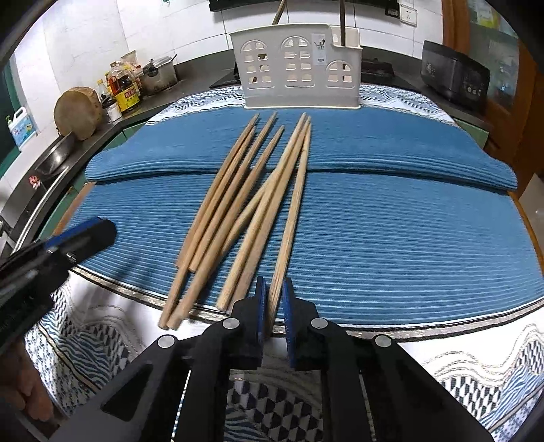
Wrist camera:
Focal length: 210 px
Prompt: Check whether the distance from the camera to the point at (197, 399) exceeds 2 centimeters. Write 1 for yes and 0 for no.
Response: 1

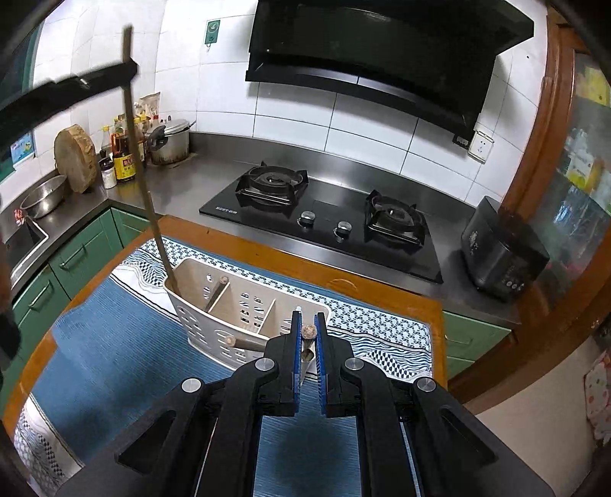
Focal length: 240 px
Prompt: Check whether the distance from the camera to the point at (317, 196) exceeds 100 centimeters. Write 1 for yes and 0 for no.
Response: 0

